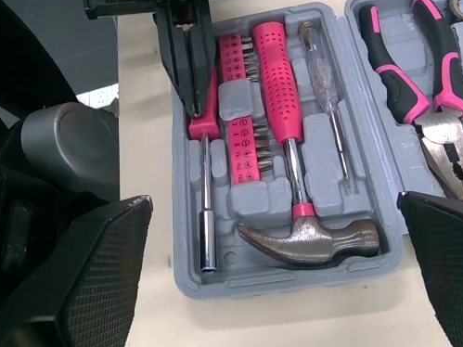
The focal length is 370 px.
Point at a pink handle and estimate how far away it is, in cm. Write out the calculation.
Pixel: (282, 104)
Endpoints: (263, 85), (293, 79)
Size in pixels = sqrt((293 - 263)^2 + (85 - 79)^2) = 31 px
Real size ≈ 2.0 cm
Distance from the camera = focal length * real size / size in pixels = 370 * 2.0 / 31 = 23.9 cm
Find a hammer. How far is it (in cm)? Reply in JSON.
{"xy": [314, 246], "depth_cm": 19.0}
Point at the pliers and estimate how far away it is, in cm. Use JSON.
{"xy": [445, 139], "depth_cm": 20.3}
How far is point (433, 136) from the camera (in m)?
0.21
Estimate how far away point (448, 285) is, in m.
0.08
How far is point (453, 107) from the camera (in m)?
0.21
